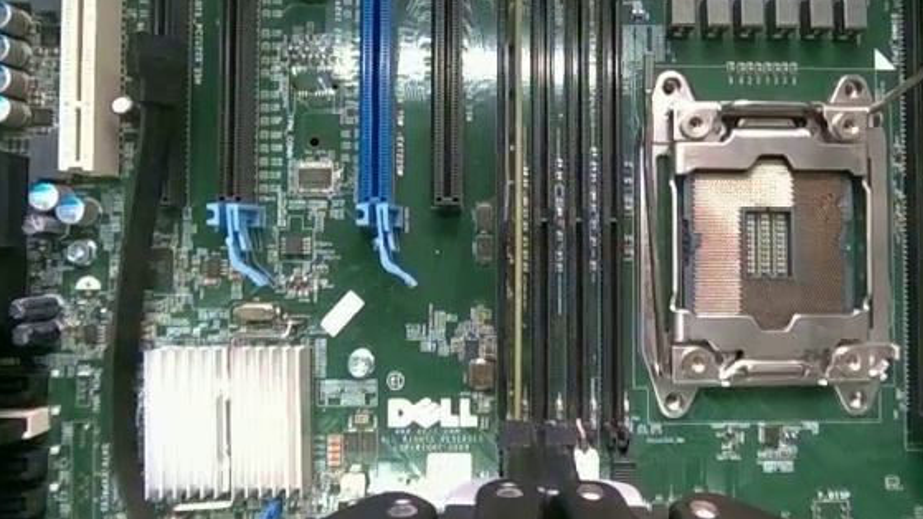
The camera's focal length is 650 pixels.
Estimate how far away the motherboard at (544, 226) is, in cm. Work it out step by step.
True span ≈ 26.1 cm
Edges: (23, 226), (920, 226)
Apparent span = 920 − 23 = 897 px
Depth = focal length × true span ÷ apparent span = 650 × 26.1 ÷ 897 = 18.9 cm
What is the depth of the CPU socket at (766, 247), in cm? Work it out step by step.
True span ≈ 8.4 cm
Edges: (764, 101), (769, 385)
Apparent span = √((769 − 764)² + (385 − 101)²) = 284 px
Depth = focal length × true span ÷ apparent span = 650 × 8.4 ÷ 284 = 19.2 cm
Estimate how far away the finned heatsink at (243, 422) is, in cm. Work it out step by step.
True span ≈ 4.5 cm
Edges: (144, 422), (307, 422)
Apparent span = 307 − 144 = 163 px
Depth = focal length × true span ÷ apparent span = 650 × 4.5 ÷ 163 = 17.9 cm
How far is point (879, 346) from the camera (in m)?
0.193
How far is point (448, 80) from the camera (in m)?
0.192
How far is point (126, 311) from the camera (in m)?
0.182
